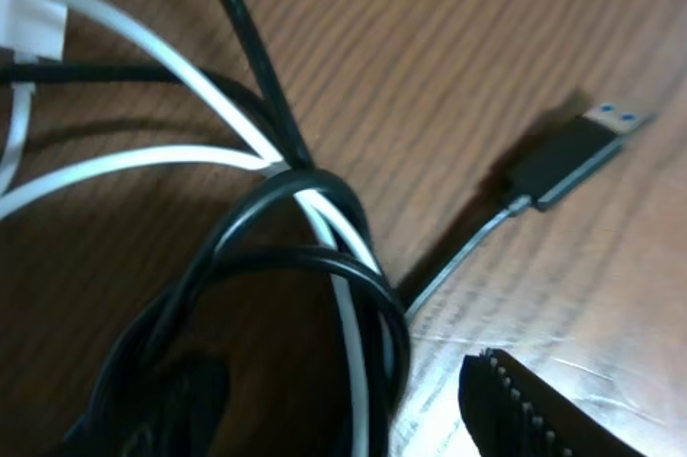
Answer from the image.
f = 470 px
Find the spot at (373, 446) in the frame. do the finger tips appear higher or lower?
higher
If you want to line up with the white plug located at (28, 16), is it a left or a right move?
left
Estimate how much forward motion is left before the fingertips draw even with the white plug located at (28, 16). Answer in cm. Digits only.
3.6
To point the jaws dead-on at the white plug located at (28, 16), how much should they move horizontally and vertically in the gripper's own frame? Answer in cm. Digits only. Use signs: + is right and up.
[-6.6, 6.6]
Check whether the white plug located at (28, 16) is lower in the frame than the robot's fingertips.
no
